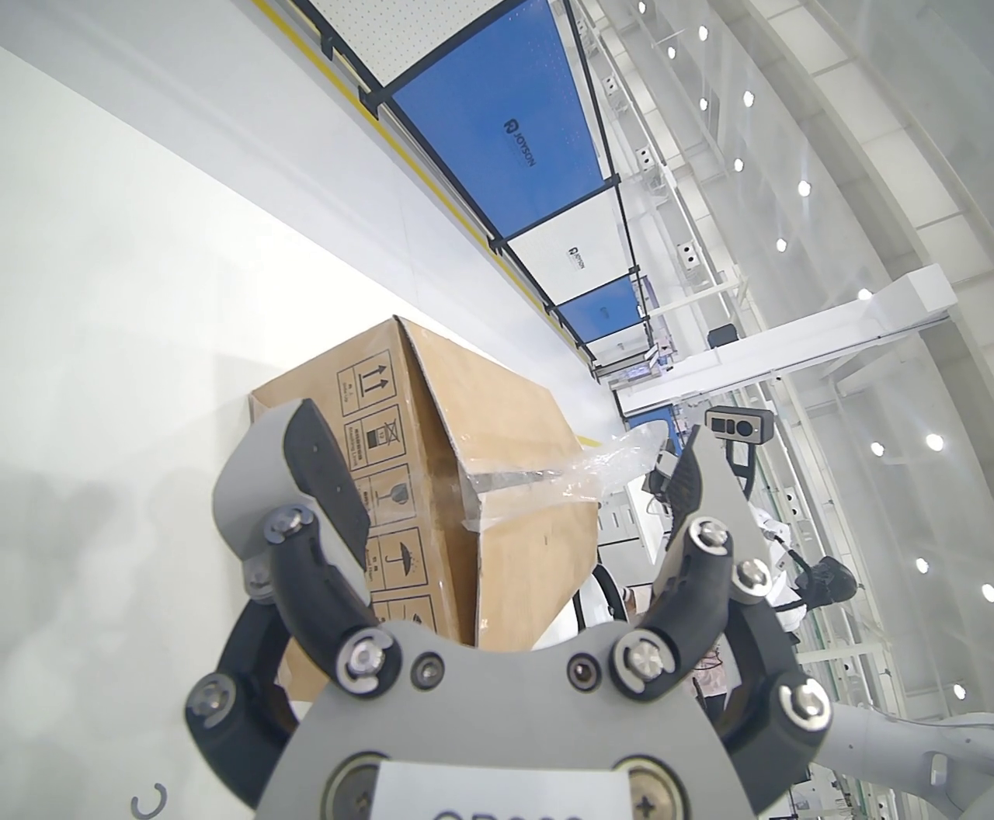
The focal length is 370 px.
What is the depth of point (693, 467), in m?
0.107
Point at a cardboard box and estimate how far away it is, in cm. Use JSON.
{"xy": [419, 411], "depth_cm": 23.4}
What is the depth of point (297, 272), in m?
0.386
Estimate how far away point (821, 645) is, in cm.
511.5
